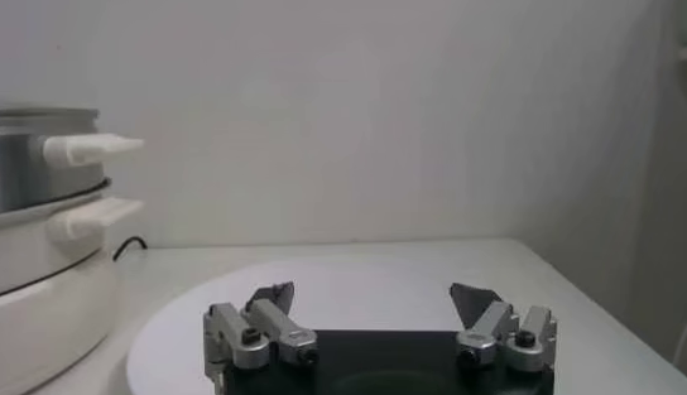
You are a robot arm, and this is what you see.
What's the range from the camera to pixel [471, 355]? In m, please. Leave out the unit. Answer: 0.143
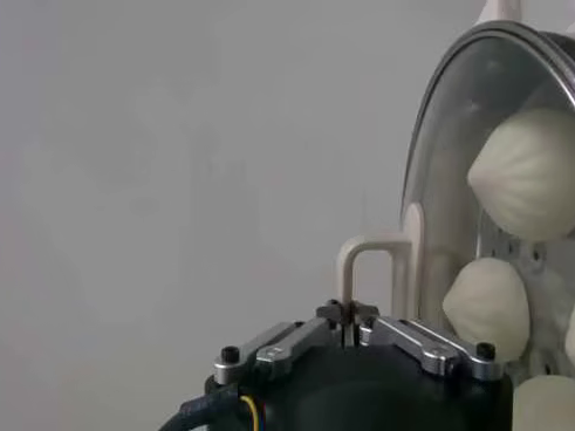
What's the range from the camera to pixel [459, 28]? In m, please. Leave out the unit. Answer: 0.527
